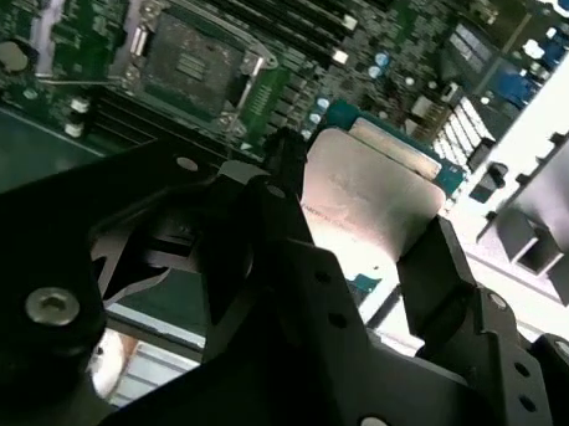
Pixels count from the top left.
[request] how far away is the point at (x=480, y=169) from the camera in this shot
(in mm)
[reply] Close to 204 mm.
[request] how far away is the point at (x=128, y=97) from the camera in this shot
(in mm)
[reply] Close to 367 mm.
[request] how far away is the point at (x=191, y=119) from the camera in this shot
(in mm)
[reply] Close to 368 mm.
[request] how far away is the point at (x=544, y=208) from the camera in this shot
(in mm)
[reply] Close to 385 mm.
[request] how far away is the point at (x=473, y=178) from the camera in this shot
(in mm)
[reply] Close to 206 mm.
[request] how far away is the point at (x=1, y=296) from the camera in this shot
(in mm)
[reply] Close to 65 mm.
